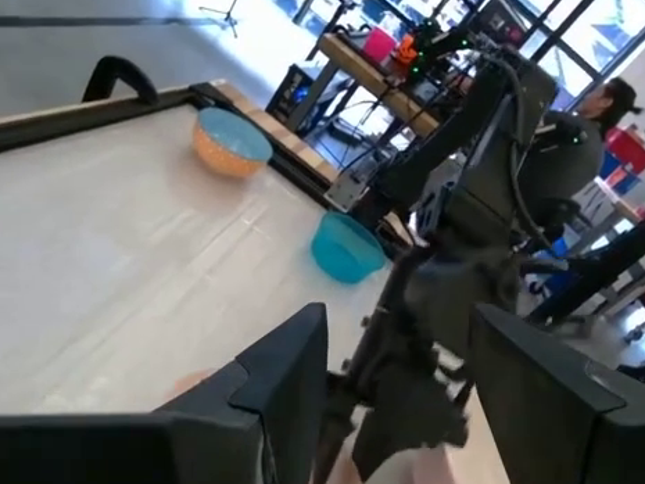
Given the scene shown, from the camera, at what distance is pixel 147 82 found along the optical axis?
0.66 metres

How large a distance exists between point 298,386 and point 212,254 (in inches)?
19.15

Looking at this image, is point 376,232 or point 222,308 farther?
point 376,232

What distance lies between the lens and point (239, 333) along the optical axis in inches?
19.06

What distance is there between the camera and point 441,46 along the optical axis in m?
1.99

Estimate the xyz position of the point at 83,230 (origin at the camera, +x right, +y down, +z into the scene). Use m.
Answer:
(-0.234, -0.011, 0.459)

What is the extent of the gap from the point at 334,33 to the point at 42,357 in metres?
2.03

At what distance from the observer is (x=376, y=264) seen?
2.150 ft

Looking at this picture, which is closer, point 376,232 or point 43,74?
point 376,232

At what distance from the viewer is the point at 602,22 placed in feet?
12.20

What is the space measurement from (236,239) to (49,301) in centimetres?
24.0

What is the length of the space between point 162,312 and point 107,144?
0.25 m

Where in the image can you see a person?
[602, 118]

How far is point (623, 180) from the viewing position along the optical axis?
3.78 meters

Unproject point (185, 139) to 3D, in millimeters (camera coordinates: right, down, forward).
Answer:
(-205, -154, 693)

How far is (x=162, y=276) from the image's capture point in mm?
476

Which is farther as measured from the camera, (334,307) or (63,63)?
(63,63)

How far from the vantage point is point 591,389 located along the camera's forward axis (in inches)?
2.39
